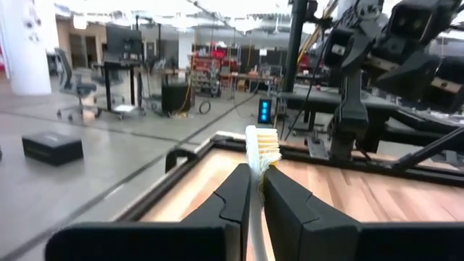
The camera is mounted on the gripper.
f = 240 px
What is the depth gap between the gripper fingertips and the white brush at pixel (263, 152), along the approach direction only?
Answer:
7 mm
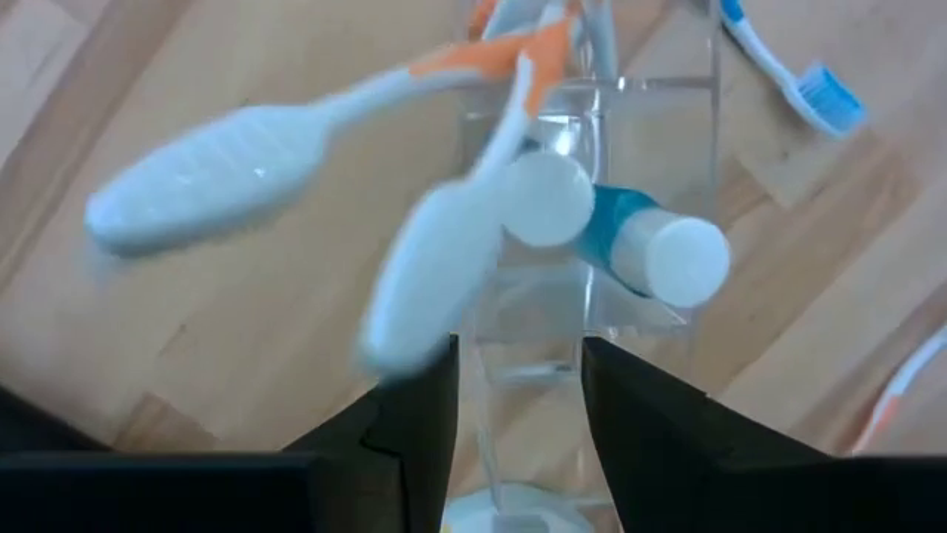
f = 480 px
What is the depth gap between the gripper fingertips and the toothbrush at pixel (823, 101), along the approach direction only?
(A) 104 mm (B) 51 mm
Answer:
(A) 104 mm
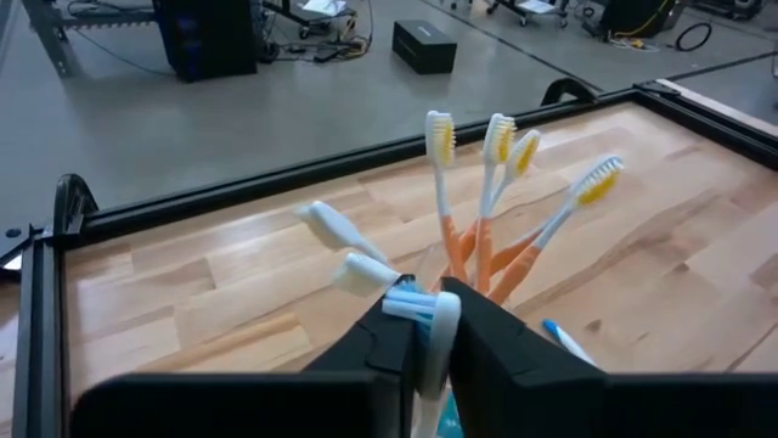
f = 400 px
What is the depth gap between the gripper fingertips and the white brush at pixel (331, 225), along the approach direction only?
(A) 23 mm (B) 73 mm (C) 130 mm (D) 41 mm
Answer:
(B) 73 mm
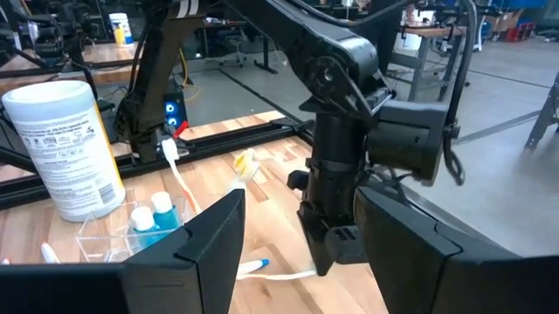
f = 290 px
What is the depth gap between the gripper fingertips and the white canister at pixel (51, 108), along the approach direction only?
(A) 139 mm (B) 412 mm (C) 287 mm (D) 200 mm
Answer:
(C) 287 mm
